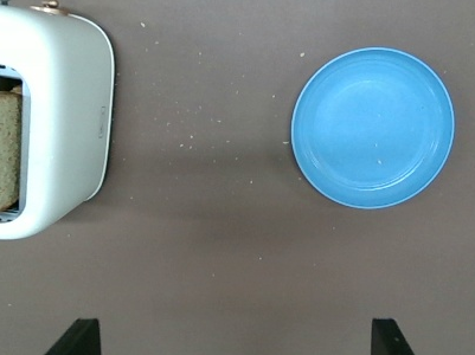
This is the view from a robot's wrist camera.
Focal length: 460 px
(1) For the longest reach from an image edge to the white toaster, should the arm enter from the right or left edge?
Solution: Right.
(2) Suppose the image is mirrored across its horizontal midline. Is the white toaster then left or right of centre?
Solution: Left.
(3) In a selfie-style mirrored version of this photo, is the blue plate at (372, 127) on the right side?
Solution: No.
